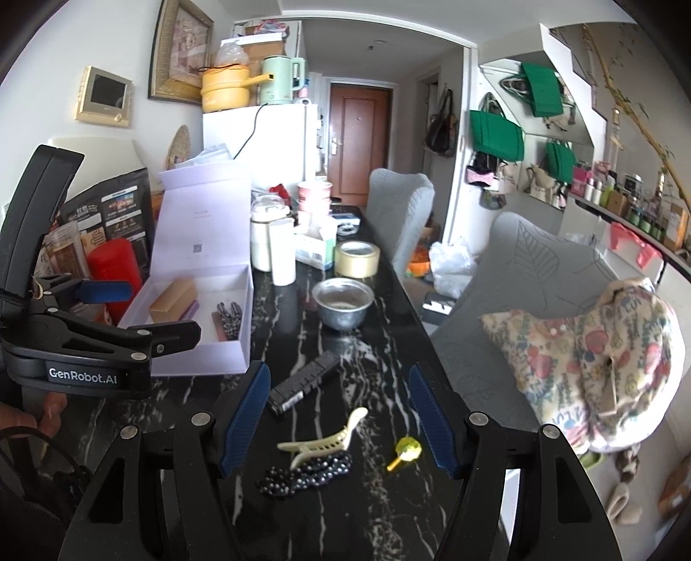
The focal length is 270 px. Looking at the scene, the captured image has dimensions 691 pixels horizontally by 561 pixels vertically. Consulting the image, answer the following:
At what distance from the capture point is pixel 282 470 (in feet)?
0.731

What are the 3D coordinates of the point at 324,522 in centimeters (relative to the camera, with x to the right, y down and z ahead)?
(-1.5, 22.0, 18.6)

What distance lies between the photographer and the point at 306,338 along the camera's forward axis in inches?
16.39

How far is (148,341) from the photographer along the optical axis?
106mm

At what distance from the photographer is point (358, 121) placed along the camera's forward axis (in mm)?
3304

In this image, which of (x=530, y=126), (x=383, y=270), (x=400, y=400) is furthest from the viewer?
(x=530, y=126)

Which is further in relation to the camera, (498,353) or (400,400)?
(498,353)

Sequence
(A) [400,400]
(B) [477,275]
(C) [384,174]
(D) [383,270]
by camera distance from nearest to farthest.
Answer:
(A) [400,400], (B) [477,275], (D) [383,270], (C) [384,174]

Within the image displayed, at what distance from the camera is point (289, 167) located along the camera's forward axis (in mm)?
1042

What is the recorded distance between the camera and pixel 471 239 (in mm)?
2022

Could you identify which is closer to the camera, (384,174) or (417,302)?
(384,174)

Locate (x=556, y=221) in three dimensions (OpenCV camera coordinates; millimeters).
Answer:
(1626, -550, 1444)

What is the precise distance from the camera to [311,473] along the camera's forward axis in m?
0.217

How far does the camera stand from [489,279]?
1.663ft

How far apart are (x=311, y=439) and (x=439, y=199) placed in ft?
7.574

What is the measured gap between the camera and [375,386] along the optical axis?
1.123 ft

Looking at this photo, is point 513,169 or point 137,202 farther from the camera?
point 513,169

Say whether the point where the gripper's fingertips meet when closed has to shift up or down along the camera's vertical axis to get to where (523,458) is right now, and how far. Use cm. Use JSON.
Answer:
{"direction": "down", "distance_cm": 1.7}

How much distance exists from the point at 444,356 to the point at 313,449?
0.413 m

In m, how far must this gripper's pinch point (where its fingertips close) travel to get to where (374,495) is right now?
0.192

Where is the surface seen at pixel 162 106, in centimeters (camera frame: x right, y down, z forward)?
(-66.0, -70.2, 63.2)

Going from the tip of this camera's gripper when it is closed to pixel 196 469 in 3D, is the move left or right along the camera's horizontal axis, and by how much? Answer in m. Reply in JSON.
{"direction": "left", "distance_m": 0.040}

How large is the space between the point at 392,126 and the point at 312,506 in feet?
13.388

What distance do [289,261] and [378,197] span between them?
21.87 inches

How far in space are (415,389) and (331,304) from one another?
14.62 inches

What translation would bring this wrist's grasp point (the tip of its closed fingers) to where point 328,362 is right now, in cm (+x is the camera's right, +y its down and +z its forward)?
(-1.6, 5.5, 22.1)

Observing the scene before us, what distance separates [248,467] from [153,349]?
0.201 metres
